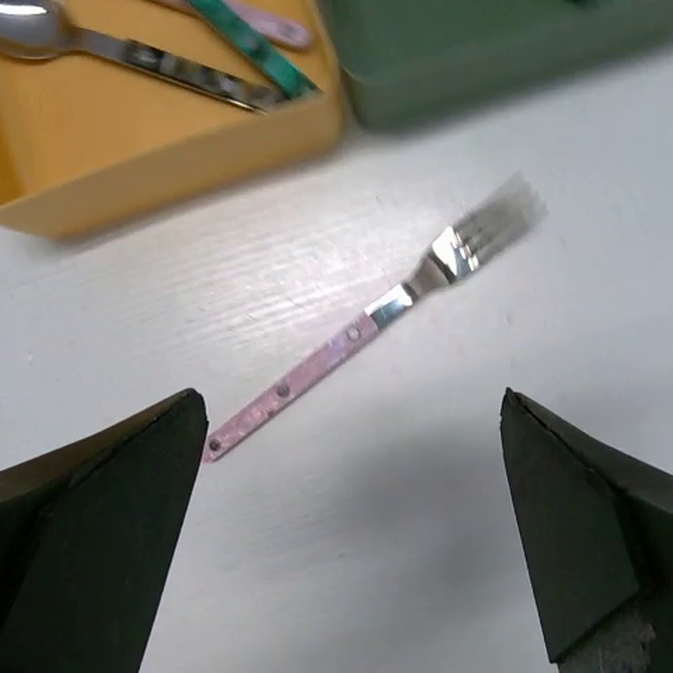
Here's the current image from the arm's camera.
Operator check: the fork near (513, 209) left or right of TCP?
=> right
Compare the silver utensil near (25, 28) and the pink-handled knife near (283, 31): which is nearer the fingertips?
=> the pink-handled knife
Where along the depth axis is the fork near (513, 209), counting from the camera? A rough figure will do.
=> about 28 cm
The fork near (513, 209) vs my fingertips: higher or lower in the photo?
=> higher
